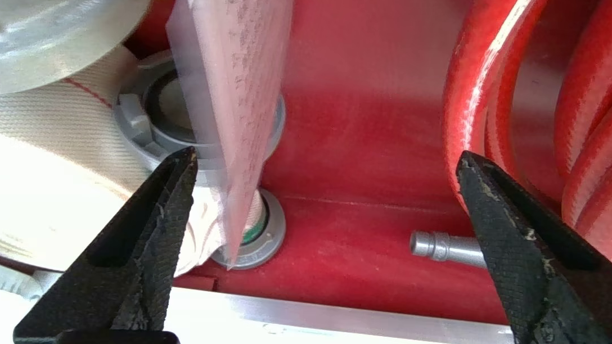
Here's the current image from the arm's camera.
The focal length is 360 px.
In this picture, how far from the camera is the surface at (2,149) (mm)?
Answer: 186 millimeters
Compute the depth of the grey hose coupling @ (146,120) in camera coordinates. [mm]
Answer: 215 millimeters
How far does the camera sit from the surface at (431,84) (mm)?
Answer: 298 millimeters
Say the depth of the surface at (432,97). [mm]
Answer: 312 millimeters
